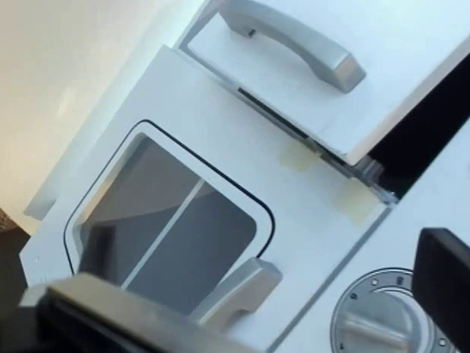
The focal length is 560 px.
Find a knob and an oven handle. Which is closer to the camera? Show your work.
Knob: pixel (378, 328), depth ~ 25.2 cm
Oven handle: pixel (237, 295), depth ~ 30.5 cm
Comparison: 25.2 < 30.5
Closer to the camera: knob
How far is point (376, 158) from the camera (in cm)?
30.9
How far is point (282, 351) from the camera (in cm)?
29.4
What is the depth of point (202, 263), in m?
0.406
